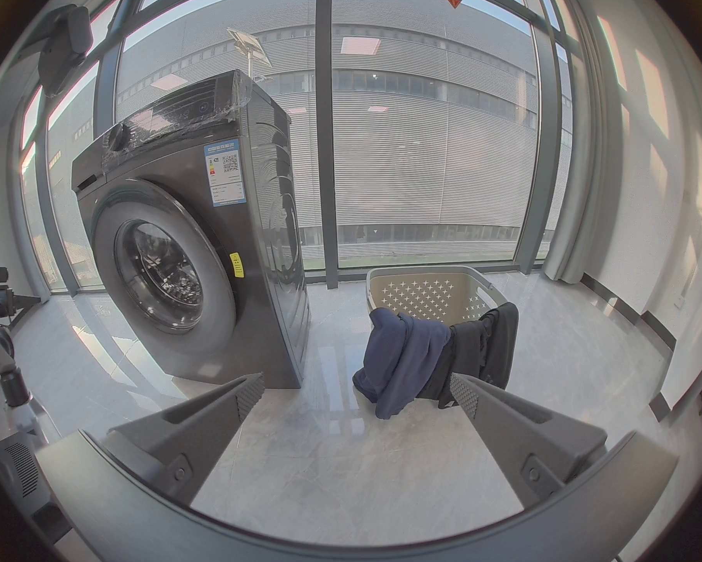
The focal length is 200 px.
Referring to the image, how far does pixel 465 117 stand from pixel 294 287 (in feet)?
4.242

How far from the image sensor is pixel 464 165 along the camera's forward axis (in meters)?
1.004

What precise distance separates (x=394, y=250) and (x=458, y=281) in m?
0.647

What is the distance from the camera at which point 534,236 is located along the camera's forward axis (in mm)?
1134

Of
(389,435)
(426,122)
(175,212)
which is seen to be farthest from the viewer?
(426,122)

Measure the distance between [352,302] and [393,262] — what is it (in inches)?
16.83

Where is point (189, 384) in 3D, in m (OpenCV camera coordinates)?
(-0.613, 0.400, 0.592)

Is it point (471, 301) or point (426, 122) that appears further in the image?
point (426, 122)

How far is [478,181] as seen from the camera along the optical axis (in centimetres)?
105.4

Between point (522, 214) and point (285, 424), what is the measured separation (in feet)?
6.144

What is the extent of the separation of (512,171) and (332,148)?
1.203 metres

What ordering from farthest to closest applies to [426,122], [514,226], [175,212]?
[514,226] → [426,122] → [175,212]

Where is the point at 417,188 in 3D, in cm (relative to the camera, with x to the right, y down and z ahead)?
(38.2, -53.5, 106.4)

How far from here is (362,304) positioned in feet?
3.411

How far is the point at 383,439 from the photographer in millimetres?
484

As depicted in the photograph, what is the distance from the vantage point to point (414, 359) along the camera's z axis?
41.3 cm

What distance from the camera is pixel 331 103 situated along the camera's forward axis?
2.295 feet

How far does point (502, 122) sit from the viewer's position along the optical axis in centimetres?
85.3

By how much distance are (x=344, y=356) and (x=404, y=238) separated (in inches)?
31.89

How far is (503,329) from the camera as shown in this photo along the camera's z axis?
0.411m

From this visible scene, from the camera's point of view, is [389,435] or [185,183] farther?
[389,435]

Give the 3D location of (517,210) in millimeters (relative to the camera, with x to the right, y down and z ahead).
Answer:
(1219, -509, 1167)
